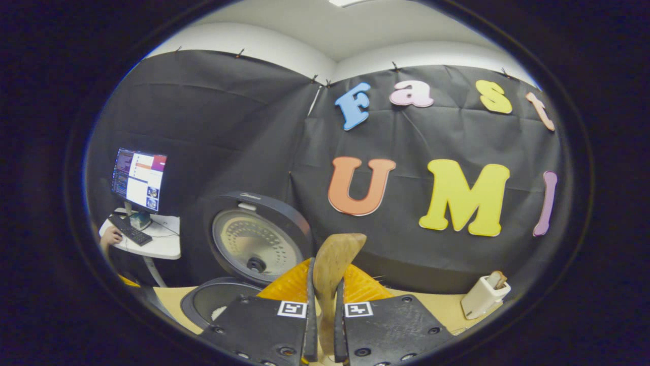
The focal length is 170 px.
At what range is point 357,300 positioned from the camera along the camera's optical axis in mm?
76

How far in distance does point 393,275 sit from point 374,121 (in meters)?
0.852

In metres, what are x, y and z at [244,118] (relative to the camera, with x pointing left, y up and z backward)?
(0.506, 0.582, -0.879)

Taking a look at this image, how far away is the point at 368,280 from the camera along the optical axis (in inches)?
3.85

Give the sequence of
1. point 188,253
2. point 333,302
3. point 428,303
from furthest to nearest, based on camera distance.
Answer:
1. point 188,253
2. point 428,303
3. point 333,302

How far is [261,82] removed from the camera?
0.879 meters

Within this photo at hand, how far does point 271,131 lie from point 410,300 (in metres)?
1.139

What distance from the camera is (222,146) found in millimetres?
856

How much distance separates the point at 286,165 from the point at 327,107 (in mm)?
559

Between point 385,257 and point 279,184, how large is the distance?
819 millimetres

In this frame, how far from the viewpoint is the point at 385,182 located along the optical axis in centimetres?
69.0

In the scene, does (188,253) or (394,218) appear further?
(188,253)

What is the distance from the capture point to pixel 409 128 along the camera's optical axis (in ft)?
2.057

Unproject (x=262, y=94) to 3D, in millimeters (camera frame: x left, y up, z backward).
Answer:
(420, 817, -899)

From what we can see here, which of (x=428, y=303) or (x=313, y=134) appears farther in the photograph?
(x=313, y=134)

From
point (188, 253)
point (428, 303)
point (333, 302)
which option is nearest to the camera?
point (333, 302)

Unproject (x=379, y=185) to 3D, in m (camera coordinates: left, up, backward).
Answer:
(-0.251, 0.064, -0.707)

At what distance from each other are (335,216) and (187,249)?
1.034 metres

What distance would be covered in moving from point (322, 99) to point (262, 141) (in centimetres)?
57.5

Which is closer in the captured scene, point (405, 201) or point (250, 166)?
point (405, 201)

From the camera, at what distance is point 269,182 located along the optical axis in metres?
1.025

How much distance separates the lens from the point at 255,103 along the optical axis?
0.889 m

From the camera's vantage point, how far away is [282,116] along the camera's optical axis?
100.8 centimetres
